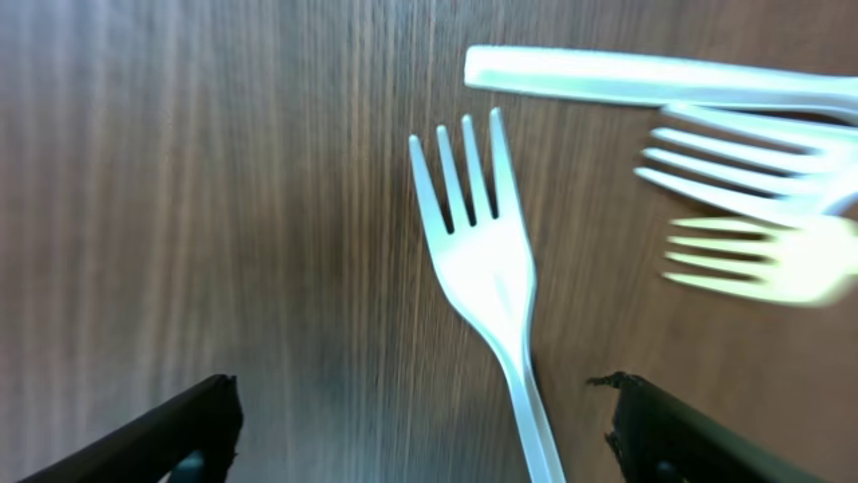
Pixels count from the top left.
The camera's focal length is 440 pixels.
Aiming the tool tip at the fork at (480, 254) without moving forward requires 15 mm to the right and 15 mm up.
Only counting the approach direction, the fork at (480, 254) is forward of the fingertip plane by 39 mm.
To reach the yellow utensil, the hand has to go right.
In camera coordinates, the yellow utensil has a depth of 127 mm.
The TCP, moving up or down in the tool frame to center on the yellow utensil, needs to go 9 mm up.
